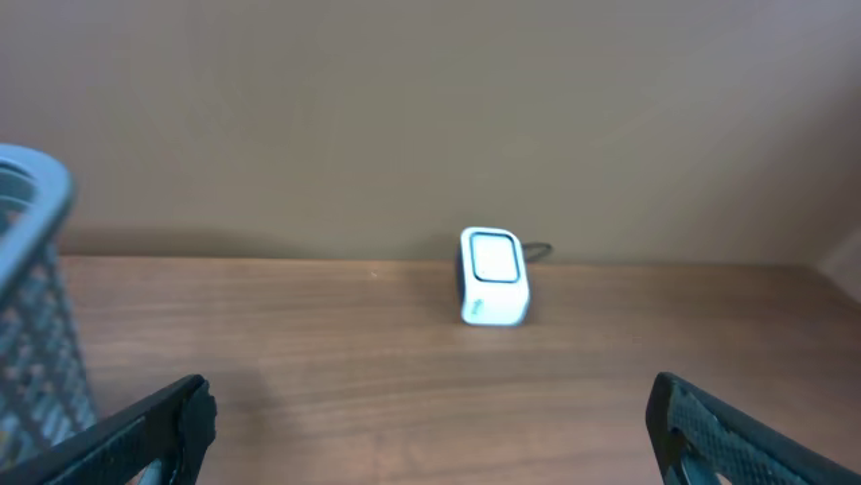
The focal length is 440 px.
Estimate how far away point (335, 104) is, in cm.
53.7
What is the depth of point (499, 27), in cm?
51.0
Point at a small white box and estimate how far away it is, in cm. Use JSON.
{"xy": [491, 264], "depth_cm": 61.1}
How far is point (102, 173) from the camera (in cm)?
54.4
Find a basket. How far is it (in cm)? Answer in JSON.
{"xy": [46, 398], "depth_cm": 28.6}
